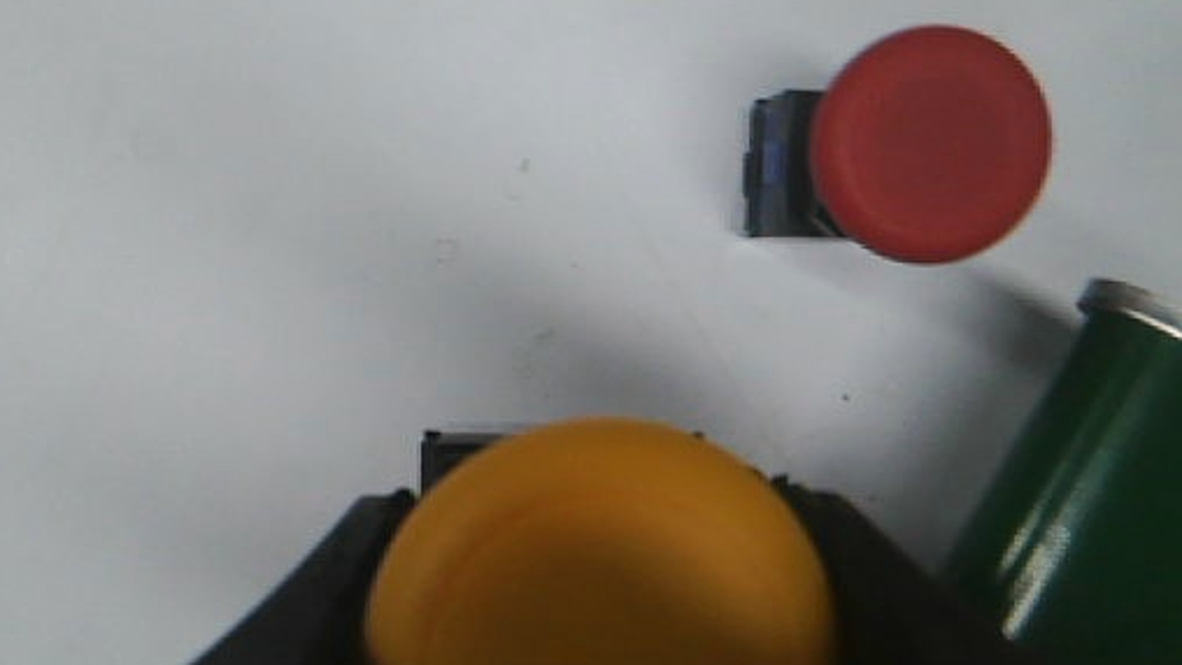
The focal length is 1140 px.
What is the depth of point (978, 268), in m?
0.26
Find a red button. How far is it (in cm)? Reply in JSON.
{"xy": [924, 145], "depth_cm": 18.0}
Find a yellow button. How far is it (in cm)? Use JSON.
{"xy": [601, 659], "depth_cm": 9.4}
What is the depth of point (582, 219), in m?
0.25
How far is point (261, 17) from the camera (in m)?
0.25
